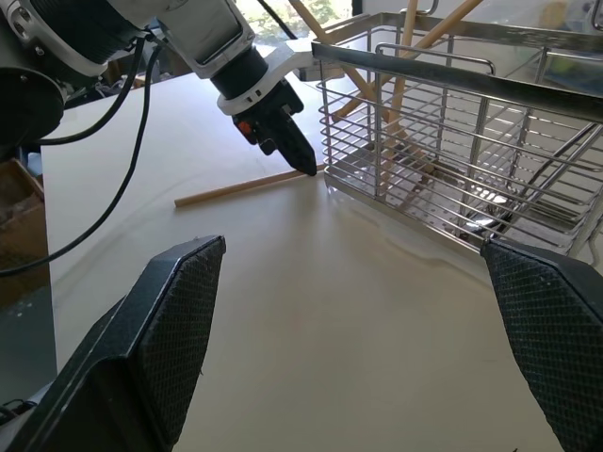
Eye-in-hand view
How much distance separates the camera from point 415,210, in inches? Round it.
13
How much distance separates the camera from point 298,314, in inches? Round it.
10
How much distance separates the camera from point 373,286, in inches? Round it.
11
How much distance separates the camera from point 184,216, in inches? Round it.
15
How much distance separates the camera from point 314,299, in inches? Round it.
11
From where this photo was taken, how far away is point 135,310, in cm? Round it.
6
